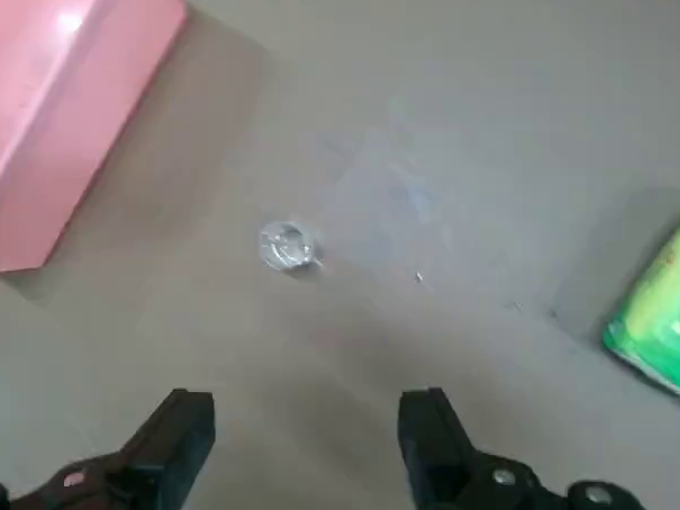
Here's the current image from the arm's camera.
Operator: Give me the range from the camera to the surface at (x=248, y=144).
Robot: I'd say 15.9 in.
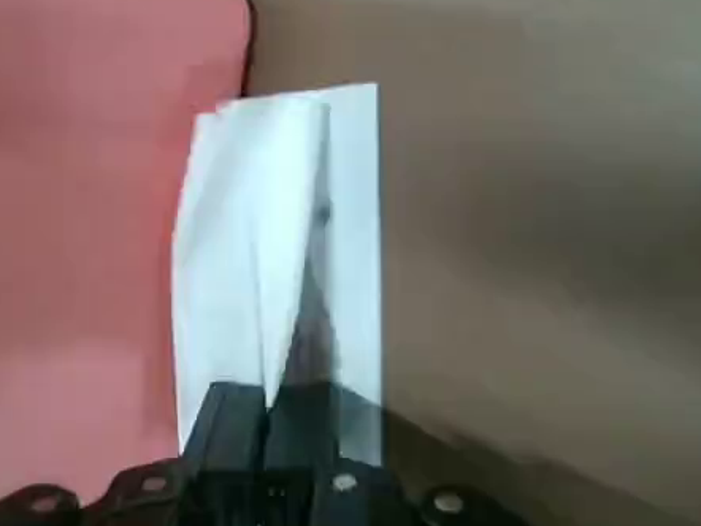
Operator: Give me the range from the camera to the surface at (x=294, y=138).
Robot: I'd say 6.3 in.
